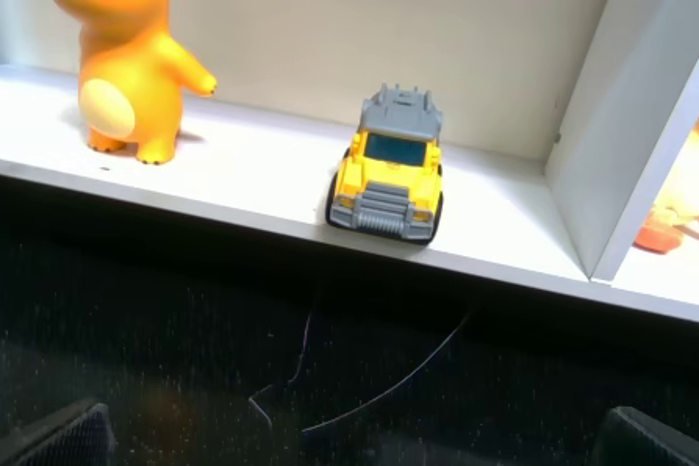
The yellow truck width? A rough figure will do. 2 inches
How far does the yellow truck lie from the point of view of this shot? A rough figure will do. 11 inches
